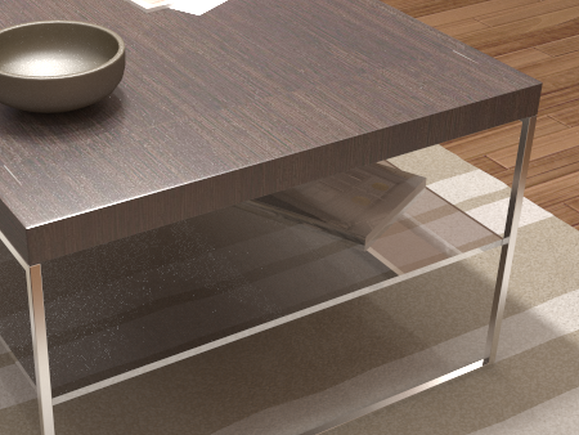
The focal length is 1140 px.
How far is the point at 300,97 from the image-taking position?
172 centimetres

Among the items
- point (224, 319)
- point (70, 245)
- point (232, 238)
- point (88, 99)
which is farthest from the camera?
point (232, 238)

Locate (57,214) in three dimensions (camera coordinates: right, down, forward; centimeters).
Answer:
(-29, 0, 141)

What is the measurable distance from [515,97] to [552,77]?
4.83ft

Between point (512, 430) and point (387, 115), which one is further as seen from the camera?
point (512, 430)

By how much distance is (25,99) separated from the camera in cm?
157

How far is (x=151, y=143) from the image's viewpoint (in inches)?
62.1

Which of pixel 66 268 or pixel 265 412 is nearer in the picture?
pixel 66 268

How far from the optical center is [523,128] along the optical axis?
184 cm

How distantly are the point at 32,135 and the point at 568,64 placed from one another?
205 centimetres

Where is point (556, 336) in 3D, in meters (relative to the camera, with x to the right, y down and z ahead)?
(0.49, 0.22, 2.16)

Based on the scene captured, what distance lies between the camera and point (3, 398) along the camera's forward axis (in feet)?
6.35

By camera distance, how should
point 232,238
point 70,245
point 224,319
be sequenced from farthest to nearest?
point 232,238, point 224,319, point 70,245

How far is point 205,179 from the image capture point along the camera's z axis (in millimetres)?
1500

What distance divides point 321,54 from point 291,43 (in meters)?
0.07

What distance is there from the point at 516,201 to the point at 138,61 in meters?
0.66

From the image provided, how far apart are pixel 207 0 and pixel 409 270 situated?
2.03ft

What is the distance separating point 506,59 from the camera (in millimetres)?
3280

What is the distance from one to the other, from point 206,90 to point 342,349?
0.62 m

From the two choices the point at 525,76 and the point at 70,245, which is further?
the point at 525,76

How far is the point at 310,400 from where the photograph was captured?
197 centimetres

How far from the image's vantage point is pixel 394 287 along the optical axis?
7.45ft

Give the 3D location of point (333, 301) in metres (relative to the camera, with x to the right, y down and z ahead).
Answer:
(0.07, 0.13, 1.78)
